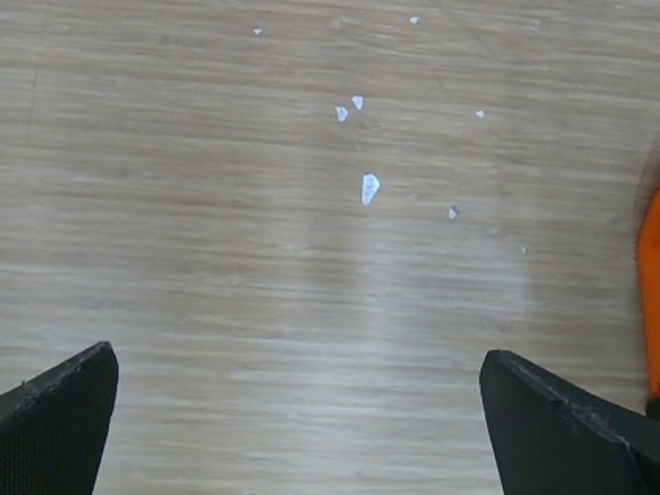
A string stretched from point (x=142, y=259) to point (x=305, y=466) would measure 14.1cm.
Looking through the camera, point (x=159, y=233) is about 31.7cm away.
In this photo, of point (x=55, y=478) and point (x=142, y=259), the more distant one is point (x=142, y=259).
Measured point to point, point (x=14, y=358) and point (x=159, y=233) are 10.0cm apart.
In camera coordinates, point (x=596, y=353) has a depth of 34.1cm.
